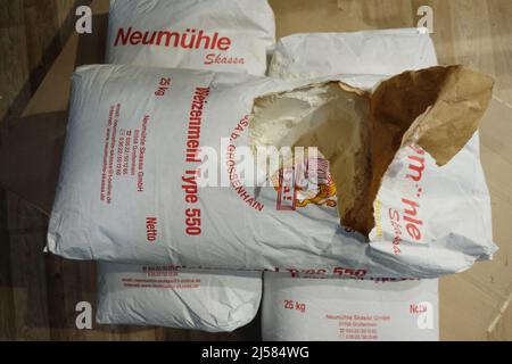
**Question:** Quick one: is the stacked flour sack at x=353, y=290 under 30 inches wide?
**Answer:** yes

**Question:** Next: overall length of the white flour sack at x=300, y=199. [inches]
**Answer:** 25.8

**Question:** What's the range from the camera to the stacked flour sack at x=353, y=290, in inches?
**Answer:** 44.2

